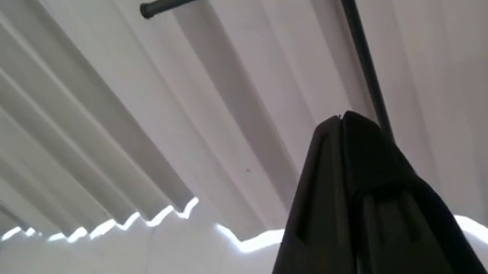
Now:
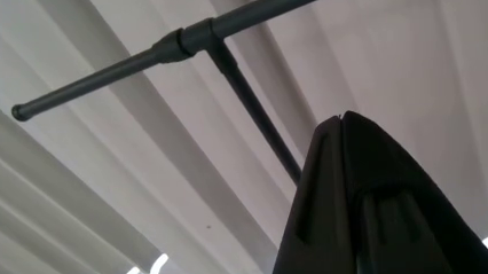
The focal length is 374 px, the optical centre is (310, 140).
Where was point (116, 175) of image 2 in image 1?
[172, 111]
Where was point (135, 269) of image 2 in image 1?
[170, 207]
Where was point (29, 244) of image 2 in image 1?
[74, 176]
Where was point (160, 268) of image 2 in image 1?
[192, 209]
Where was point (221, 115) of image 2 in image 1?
[283, 57]
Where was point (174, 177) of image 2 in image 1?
[227, 116]
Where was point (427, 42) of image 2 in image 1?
out of view
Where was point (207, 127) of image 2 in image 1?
[267, 69]
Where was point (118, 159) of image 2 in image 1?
[177, 94]
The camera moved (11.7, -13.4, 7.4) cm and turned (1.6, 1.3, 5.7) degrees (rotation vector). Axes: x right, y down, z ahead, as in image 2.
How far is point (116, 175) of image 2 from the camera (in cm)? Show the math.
Match in image 1: (172, 111)
Lens distortion: small
Without the rotation = (172, 111) rotated by (-1.6, -1.3, -5.7) degrees = (161, 136)
Disparity in x = 161 - 116 = 45 px
Pixels from centre = 161 - 310 = -149 px
Depth = (focal length * move right - pixels from centre * move ahead) / disparity = (374 * 11.7 - (-149) * 7.4) / 45 = (4375.8 - (-1102.6)) / 45 = 5478.4 / 45 = 121.7 cm
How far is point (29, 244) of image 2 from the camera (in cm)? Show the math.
Match in image 1: (74, 176)
Lens distortion: small
Without the rotation = (74, 176) rotated by (-1.6, -1.3, -5.7) degrees = (66, 211)
Disparity in x = 66 - 29 = 37 px
Pixels from centre = 66 - 310 = -244 px
Depth = (focal length * move right - pixels from centre * move ahead) / disparity = (374 * 11.7 - (-244) * 7.4) / 37 = (4375.8 - (-1805.6)) / 37 = 6181.4 / 37 = 167.1 cm
